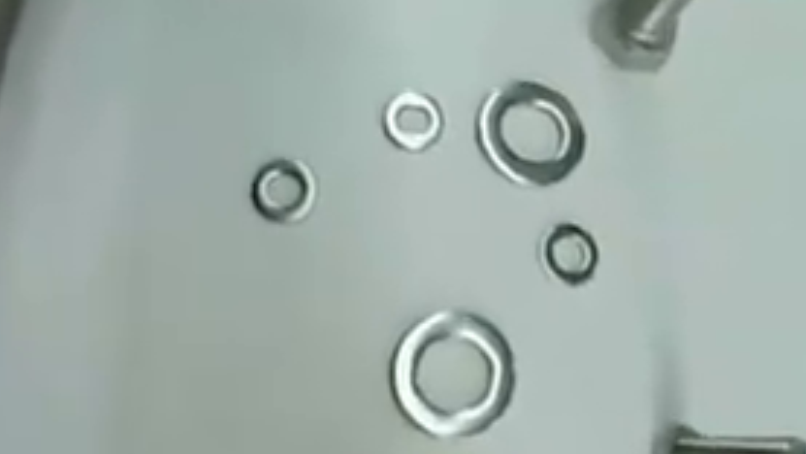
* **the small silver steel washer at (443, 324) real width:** 1.3 inches
